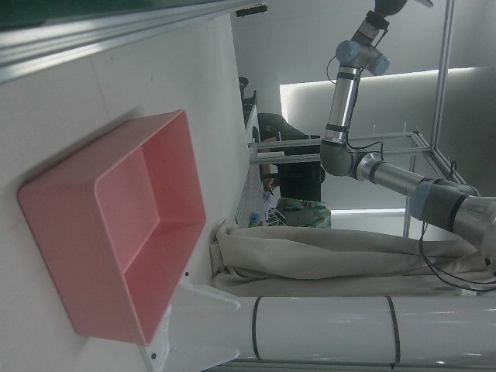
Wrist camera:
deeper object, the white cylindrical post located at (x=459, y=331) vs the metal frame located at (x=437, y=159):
the metal frame
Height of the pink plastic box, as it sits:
10 centimetres
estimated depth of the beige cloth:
106 centimetres
